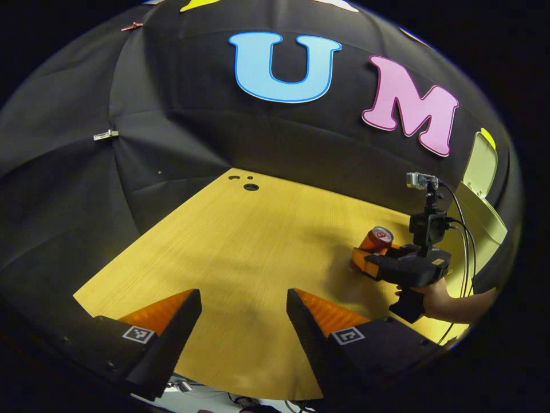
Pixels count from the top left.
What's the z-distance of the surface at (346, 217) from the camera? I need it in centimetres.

I'd estimate 57.8 cm.

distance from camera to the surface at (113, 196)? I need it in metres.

Looks like 0.503 m.

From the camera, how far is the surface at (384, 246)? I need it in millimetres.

About 312 mm.

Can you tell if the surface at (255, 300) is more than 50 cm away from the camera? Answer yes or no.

No

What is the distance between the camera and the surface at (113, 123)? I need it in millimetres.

Depth: 392 mm.

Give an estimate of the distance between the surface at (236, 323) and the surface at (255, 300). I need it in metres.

Just about 0.059 m.

